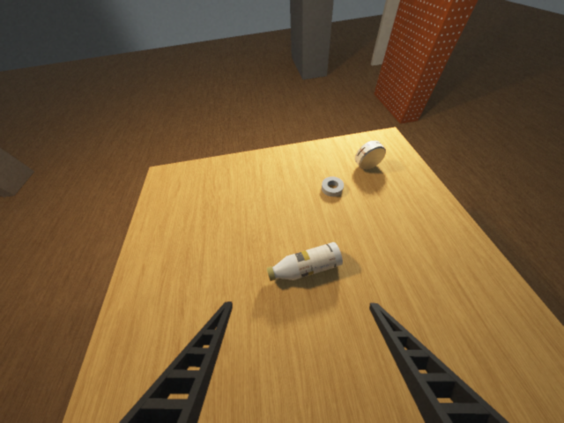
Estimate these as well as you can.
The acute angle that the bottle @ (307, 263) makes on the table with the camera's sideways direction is 16°.
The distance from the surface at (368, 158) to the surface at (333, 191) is 149 millimeters.
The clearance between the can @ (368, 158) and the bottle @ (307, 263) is 278 millimeters.
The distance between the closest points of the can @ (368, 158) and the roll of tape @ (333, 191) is 75 millimeters.
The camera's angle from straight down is 35°.
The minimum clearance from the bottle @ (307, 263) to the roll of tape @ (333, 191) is 164 millimeters.
